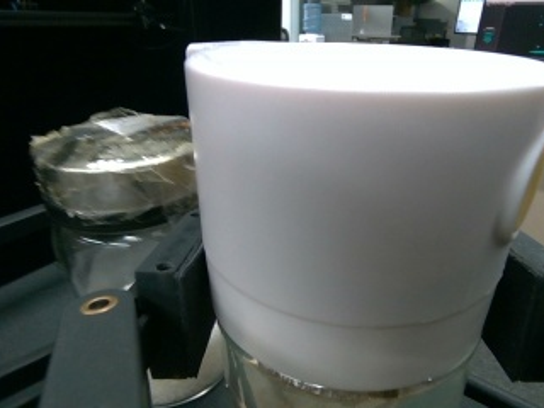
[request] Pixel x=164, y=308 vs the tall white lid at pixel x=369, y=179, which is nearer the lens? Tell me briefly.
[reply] The tall white lid at pixel x=369, y=179 is the nearer one.
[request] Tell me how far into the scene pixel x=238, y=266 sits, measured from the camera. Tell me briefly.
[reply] Depth: 6.1 cm.
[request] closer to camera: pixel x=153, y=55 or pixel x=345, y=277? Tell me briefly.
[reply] Pixel x=345, y=277 is the nearer one.
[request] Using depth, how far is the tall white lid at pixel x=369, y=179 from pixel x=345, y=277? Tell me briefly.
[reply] The distance is about 1.5 cm.
